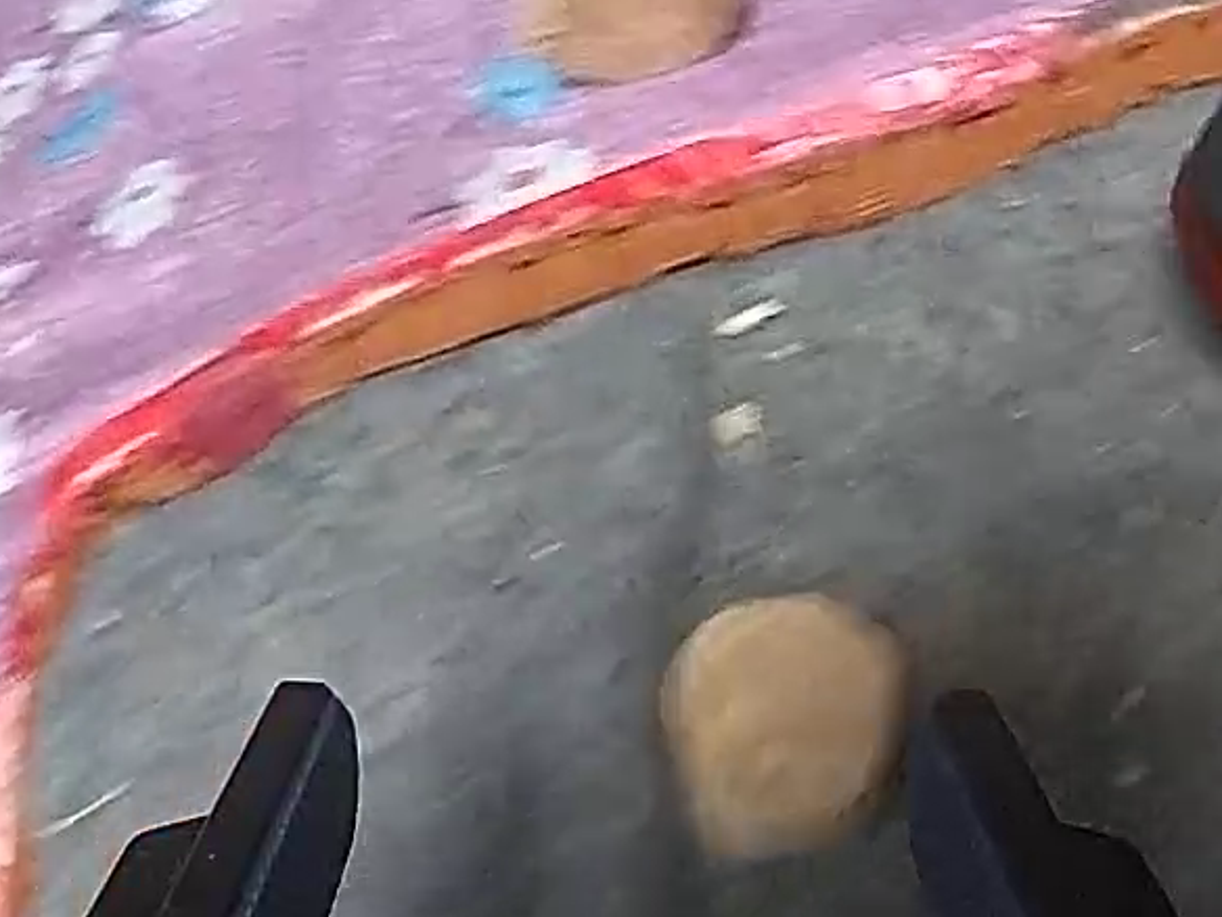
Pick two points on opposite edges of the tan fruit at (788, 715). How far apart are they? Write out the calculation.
True span ≈ 3.1 cm
Edges: (767, 597), (813, 850)
Span in the image = √((813 - 767)² + (850 - 597)²) = 257 px
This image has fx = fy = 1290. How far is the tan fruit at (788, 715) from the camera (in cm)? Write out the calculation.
Distance = focal length × true span / span in the image = 1290 × 3.1 / 257 = 15.6 cm
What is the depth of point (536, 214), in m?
0.204
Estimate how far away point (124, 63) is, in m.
0.294
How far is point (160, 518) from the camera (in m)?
0.197
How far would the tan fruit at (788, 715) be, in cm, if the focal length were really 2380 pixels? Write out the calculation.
Distance = focal length × true span / span in the image = 2380 × 3.1 / 257 = 28.7 cm
